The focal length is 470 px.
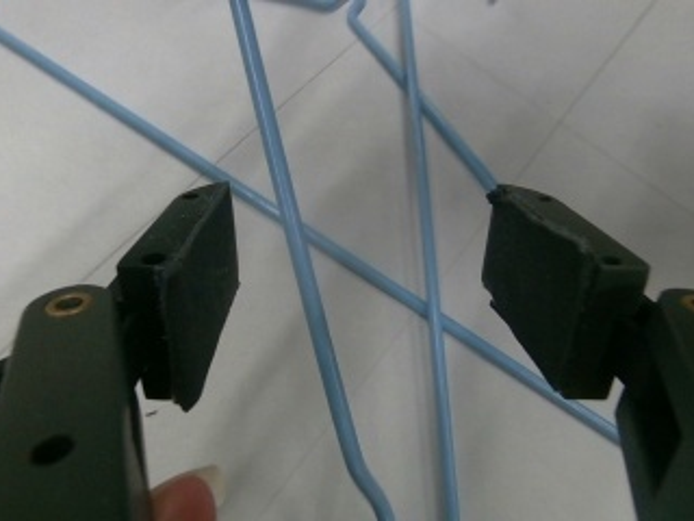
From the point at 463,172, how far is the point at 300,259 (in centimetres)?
7.5

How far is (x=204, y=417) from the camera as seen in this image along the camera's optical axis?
142mm

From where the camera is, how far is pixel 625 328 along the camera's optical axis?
0.080 metres

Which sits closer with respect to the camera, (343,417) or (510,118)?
(343,417)

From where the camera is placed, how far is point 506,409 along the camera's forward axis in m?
0.157

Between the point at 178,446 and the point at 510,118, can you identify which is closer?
the point at 178,446

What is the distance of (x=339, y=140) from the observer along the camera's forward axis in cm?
18.6

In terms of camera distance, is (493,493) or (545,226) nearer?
(545,226)

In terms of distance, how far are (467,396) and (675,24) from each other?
21.9 cm

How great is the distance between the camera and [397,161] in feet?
0.611

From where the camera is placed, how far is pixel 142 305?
7.6 cm

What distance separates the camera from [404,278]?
0.553ft

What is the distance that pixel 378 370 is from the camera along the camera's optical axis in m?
0.155

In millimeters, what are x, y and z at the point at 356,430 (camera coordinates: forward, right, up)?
(148, 3, -53)

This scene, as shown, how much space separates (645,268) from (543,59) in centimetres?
17.3

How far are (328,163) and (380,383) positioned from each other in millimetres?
84

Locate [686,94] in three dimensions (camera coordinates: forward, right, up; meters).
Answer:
(0.222, 0.157, 0.077)

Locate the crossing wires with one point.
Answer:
(291, 218)
